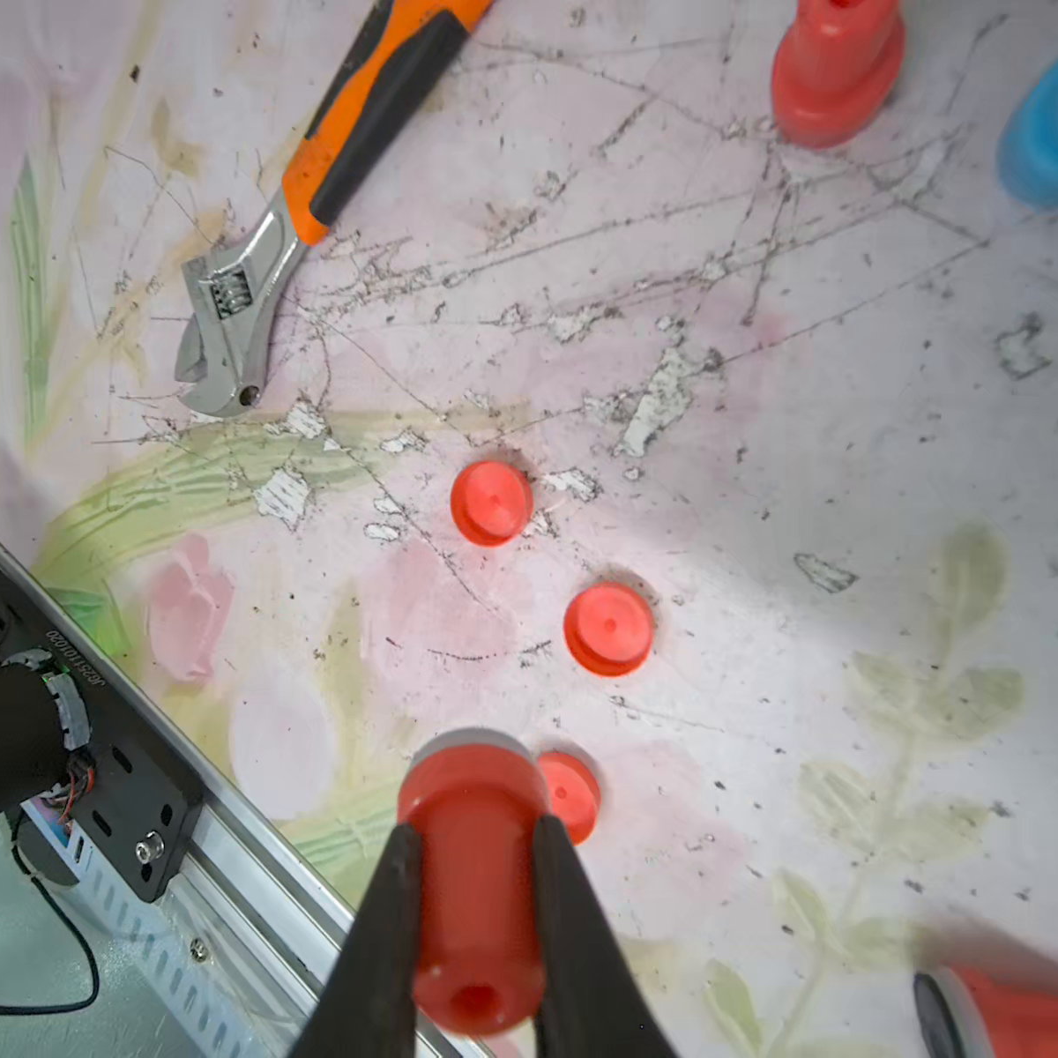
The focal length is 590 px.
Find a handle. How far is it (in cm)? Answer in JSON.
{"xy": [413, 34], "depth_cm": 17.7}
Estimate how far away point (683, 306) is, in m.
0.166
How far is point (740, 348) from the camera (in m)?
0.161
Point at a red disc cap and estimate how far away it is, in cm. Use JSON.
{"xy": [489, 490], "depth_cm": 19.4}
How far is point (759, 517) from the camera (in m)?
0.163
